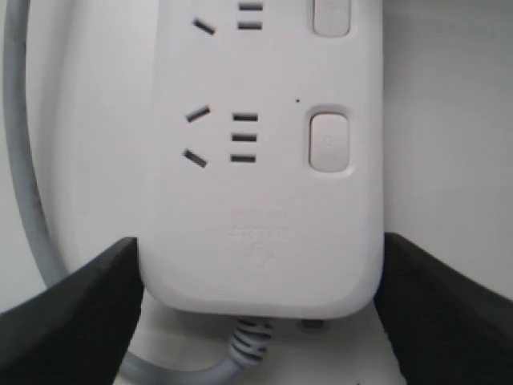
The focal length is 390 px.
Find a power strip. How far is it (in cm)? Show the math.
Position in the image: (262, 224)
Opposite edges: (147, 159), (381, 159)
Apparent size = 381 − 147 = 234 px
True size ≈ 6.8 cm
Depth = focal length × true size ÷ apparent size = 390 × 6.8 ÷ 234 = 11.3 cm
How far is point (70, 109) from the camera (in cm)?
14.7
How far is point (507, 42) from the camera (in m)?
0.146
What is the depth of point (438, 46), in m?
0.146
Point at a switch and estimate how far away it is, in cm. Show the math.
Position in the image: (329, 127)
Opposite edges: (329, 113), (329, 172)
Apparent size = 172 − 113 = 59 px
True size ≈ 1.7 cm
Depth = focal length × true size ÷ apparent size = 390 × 1.7 ÷ 59 = 11.2 cm
